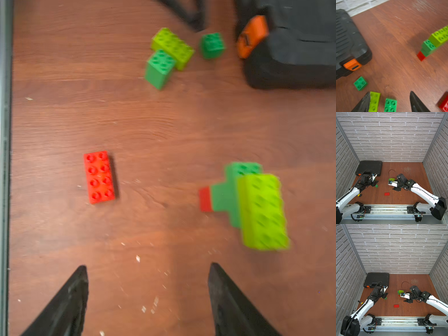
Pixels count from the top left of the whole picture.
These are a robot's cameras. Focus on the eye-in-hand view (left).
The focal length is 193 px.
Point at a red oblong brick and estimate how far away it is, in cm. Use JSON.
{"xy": [99, 176], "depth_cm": 25.3}
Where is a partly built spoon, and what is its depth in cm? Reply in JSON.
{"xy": [250, 203], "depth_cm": 18.1}
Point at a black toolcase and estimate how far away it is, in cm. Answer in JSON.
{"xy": [315, 41], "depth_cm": 29.5}
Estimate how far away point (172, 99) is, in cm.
31.6
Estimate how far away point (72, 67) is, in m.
0.298
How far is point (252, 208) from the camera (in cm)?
18.0
